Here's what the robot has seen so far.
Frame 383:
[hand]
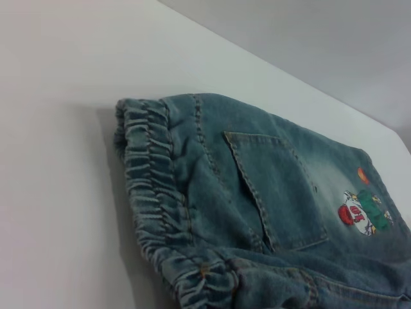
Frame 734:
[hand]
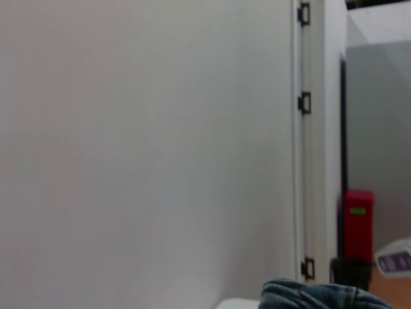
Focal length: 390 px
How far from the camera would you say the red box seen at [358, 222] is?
Roughly 3.156m.
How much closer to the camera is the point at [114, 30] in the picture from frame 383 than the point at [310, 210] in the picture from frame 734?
1.987m.
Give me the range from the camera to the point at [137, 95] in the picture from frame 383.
Roughly 0.358m.
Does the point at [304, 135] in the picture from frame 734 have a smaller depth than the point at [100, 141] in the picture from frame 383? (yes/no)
No.
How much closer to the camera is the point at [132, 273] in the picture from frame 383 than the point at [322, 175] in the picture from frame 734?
2.003m.
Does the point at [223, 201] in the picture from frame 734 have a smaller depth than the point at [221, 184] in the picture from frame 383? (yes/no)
No.
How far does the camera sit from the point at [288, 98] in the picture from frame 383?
Roughly 0.591m.
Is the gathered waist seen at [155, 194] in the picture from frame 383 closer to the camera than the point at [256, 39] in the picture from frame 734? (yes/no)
Yes.
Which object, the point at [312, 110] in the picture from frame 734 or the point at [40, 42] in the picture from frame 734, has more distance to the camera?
The point at [312, 110] in the picture from frame 734.
